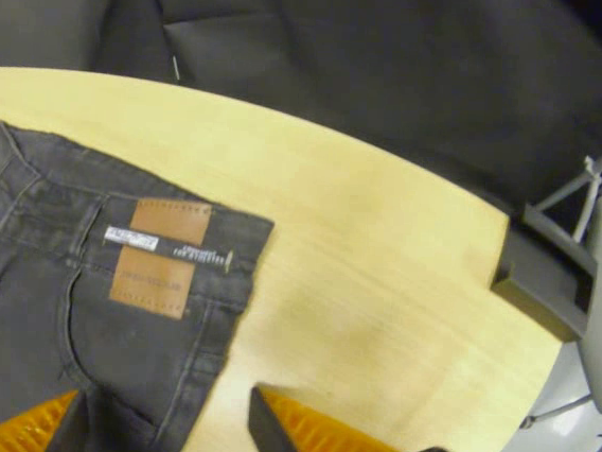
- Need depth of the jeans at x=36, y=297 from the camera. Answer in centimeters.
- 14.0 centimeters
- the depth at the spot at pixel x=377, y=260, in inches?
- 6.9 inches
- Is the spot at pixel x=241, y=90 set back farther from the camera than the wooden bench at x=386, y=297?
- yes
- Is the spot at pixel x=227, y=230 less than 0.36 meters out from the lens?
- yes
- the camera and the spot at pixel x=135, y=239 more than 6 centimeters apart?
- yes
